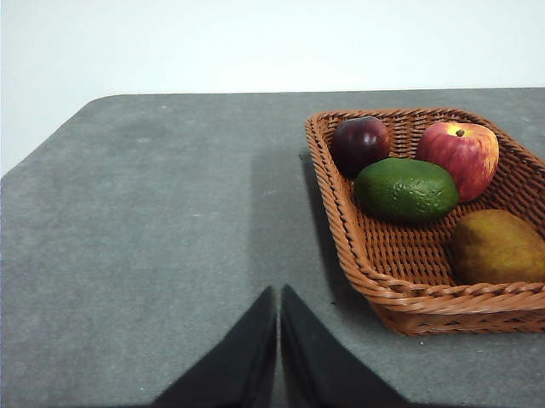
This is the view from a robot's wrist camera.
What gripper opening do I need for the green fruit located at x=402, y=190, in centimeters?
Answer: 5.4 cm
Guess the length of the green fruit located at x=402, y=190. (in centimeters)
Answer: 8.3 cm
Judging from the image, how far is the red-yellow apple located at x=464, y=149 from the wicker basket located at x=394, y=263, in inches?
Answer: 4.8 in
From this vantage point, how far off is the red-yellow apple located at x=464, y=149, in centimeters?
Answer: 33.3 cm
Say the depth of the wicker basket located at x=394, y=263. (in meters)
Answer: 0.297 m
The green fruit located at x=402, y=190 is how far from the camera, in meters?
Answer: 0.310 m
